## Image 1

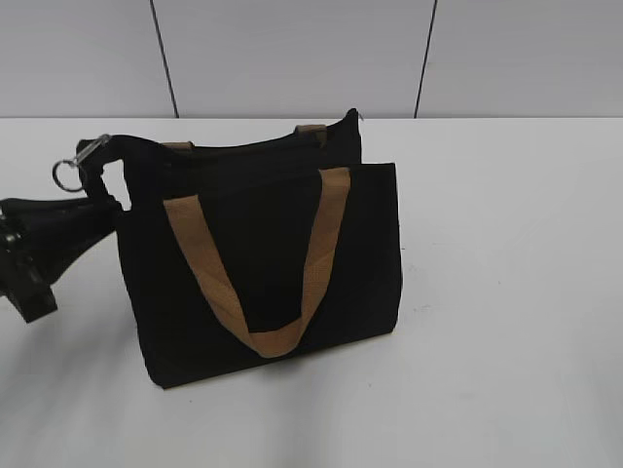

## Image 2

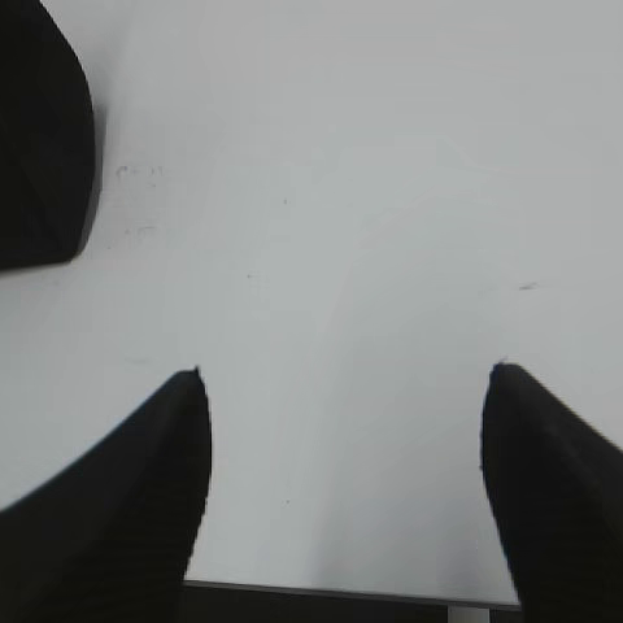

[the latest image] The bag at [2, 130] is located 29.5 centimetres from the end effector's fingertips.
